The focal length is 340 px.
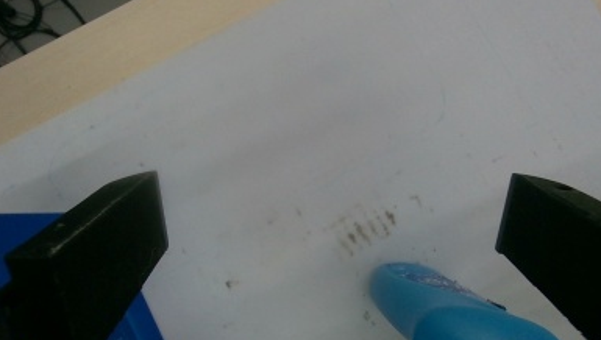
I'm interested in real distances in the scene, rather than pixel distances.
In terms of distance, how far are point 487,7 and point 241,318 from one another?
426 millimetres

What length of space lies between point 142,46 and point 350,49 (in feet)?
0.779

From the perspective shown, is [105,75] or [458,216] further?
[105,75]

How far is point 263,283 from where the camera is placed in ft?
1.134

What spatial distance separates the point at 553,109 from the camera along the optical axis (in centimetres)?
36.3

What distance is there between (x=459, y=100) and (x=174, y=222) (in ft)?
1.079

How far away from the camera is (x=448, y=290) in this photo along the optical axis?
23.9 centimetres

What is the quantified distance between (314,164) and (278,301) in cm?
14.6

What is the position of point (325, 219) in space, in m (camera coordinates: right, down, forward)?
(0.026, 0.051, 0.352)

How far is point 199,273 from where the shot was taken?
346mm

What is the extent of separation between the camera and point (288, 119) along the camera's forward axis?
0.362 m

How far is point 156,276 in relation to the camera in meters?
0.346

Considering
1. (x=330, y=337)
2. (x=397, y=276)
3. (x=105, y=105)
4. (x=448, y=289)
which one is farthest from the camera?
(x=105, y=105)

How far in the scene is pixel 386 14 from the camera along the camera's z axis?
37.3 cm

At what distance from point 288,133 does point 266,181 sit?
2.21 inches

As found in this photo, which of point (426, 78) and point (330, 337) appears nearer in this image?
point (330, 337)

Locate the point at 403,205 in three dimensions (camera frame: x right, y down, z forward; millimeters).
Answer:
(107, 37, 353)

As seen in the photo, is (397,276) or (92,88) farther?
(92,88)

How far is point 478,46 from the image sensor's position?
369 millimetres

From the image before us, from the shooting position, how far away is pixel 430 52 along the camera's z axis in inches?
14.51

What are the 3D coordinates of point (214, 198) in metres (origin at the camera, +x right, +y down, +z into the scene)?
(-0.090, 0.030, 0.354)

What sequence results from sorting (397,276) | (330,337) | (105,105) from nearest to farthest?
1. (397,276)
2. (330,337)
3. (105,105)

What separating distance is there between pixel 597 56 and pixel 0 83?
26.32 inches
